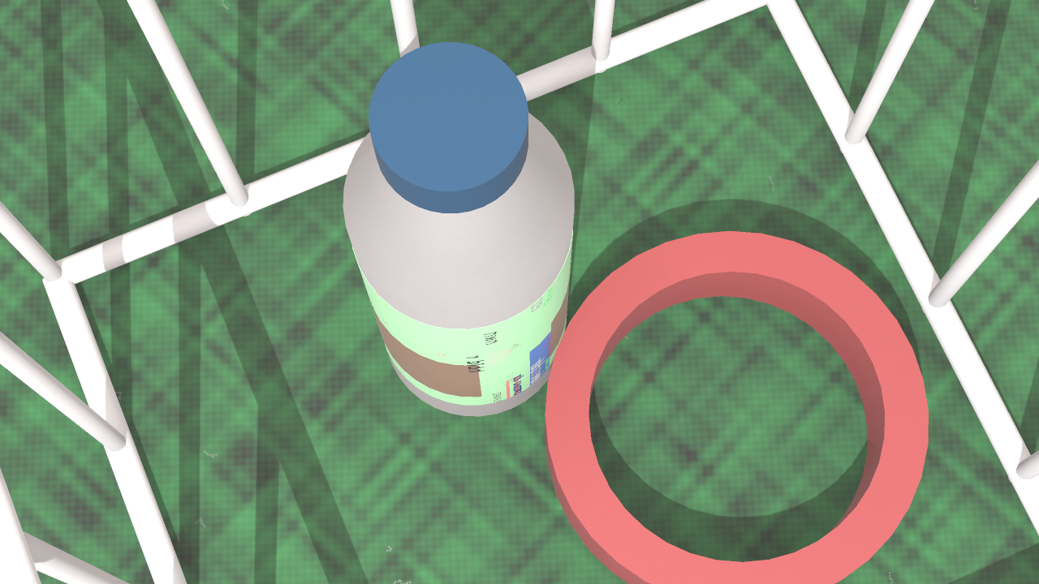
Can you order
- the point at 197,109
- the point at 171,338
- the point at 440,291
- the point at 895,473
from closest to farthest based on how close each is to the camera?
the point at 440,291
the point at 197,109
the point at 895,473
the point at 171,338

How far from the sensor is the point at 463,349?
1.306 ft

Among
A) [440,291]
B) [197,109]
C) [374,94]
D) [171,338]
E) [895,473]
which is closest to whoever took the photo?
[374,94]

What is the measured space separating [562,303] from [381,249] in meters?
0.073

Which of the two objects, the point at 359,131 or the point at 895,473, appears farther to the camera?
the point at 359,131

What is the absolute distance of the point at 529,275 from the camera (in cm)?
36.4

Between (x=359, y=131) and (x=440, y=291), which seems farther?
(x=359, y=131)

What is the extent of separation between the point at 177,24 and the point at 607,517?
0.630 ft

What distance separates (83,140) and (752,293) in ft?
0.634

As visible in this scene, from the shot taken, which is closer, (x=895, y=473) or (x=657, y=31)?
(x=895, y=473)

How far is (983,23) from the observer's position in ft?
1.647

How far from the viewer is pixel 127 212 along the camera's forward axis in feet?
1.601

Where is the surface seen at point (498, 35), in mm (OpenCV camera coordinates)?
(-6, -74, 502)

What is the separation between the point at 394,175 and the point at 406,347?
0.318 feet

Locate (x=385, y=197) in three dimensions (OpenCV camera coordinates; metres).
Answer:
(-0.027, -0.019, 0.347)

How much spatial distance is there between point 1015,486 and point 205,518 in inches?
8.46

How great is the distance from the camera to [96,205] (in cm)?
48.9

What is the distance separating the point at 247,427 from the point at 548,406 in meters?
0.085

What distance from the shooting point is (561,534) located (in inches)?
18.22

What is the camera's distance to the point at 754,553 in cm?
46.1

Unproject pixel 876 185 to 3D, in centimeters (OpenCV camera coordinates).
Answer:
(9.8, -2.9, 47.9)

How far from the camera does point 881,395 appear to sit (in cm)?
44.8

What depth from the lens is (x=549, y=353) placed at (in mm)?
444
